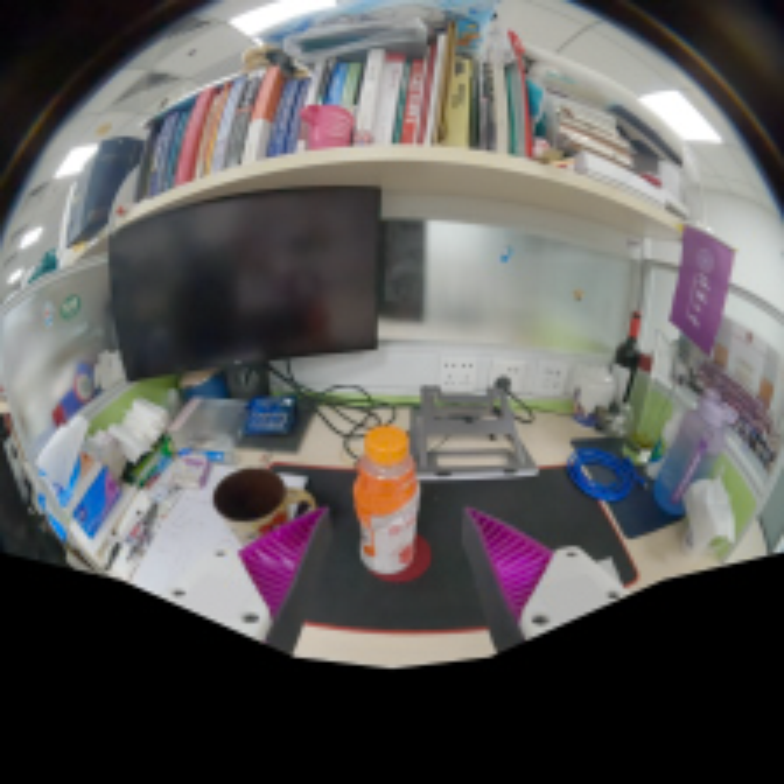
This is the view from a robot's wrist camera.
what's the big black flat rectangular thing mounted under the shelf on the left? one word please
monitor

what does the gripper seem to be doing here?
picking up or placing a drink

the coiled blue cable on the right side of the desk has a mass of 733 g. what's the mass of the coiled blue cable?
the coiled blue cable has a mass of 733 g.

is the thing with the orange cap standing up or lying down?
it's standing upright.

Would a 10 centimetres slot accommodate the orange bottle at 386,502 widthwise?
yep

